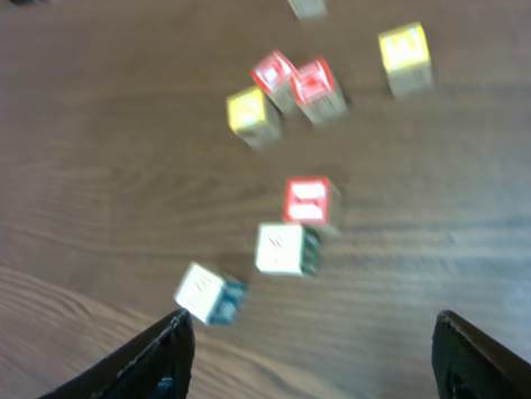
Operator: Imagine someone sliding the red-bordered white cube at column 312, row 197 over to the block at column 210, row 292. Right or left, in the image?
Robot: Left
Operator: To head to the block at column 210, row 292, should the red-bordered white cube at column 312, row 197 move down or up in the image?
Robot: Down
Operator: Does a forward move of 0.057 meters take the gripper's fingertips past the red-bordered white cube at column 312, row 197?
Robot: No
